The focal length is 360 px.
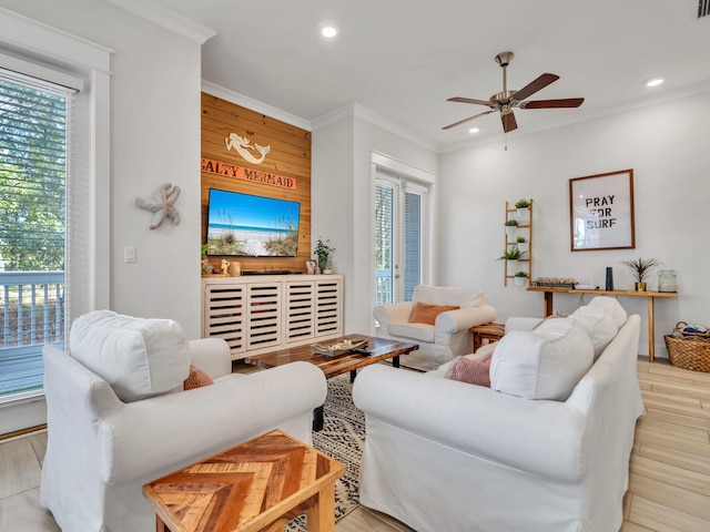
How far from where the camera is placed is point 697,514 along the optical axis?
157 cm

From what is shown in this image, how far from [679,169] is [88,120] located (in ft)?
18.8

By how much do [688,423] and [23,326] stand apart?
14.5 ft

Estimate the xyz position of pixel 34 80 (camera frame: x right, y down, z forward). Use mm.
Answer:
(-2079, -1207, 2359)

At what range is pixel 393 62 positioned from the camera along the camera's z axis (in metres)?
3.52

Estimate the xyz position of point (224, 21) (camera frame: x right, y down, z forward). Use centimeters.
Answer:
(-104, -196, 290)

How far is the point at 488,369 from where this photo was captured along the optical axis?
1453mm

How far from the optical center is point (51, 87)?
7.97ft

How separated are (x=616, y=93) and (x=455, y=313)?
3156 millimetres

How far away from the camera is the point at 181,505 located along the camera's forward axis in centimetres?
83

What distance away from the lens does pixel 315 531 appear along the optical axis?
38.9 inches

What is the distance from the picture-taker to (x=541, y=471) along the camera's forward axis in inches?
41.5

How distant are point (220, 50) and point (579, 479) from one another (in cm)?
389

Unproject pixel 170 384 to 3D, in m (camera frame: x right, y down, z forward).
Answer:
(-0.59, 0.37, 1.15)

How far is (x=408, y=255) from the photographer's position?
18.4 feet

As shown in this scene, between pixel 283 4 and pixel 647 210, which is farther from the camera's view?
pixel 647 210

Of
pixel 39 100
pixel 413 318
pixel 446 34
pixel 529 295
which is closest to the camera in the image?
pixel 39 100

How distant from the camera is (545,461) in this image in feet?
3.40

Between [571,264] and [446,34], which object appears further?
[571,264]

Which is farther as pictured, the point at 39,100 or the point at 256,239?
the point at 256,239

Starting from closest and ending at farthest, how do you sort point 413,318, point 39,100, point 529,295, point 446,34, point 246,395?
point 246,395 → point 39,100 → point 446,34 → point 413,318 → point 529,295

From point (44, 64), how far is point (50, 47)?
0.14 metres

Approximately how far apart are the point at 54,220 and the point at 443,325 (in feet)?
10.4
